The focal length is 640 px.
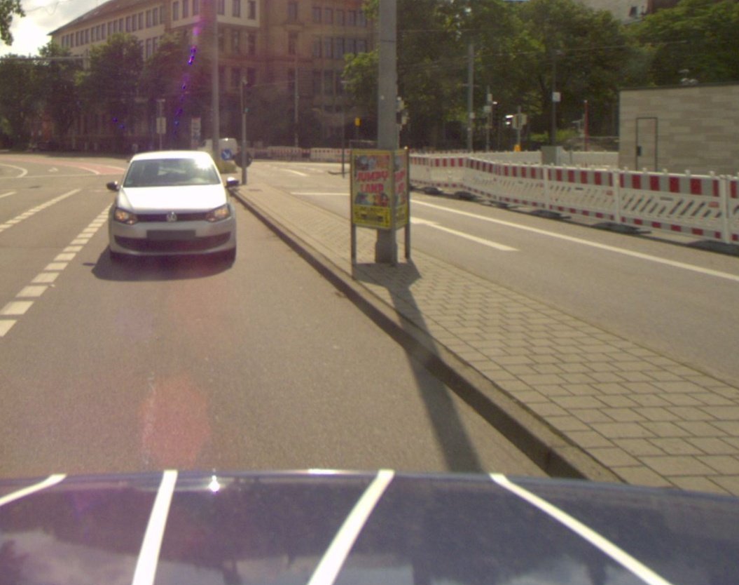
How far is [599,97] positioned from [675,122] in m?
50.9

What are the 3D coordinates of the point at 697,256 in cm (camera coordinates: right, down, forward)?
(448, -67, 1126)

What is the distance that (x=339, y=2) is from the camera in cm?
7694

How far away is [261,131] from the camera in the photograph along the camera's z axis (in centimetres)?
6811

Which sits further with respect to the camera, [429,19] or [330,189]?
[429,19]

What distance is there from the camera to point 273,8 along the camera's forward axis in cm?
7114

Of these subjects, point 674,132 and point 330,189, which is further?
point 330,189

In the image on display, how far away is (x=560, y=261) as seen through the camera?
32.6ft

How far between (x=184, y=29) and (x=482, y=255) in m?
68.9

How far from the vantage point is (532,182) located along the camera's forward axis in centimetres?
1566

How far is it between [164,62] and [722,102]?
171 feet

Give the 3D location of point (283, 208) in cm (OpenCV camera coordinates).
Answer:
(-189, -175, 1409)

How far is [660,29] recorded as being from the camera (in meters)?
85.1

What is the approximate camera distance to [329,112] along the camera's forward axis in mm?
79135

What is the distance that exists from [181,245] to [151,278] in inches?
27.0

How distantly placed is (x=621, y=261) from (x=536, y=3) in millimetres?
63834

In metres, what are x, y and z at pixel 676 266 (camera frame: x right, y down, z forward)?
(3.81, -0.47, 10.20)

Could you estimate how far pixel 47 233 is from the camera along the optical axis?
1101cm

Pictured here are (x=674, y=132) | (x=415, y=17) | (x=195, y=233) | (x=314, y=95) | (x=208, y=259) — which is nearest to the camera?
(x=195, y=233)

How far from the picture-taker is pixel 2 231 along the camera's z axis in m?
11.1

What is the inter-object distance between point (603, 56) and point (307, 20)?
30.5 m

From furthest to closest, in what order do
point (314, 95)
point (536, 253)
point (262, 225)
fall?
point (314, 95) > point (262, 225) > point (536, 253)

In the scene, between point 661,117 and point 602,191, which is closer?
point 602,191
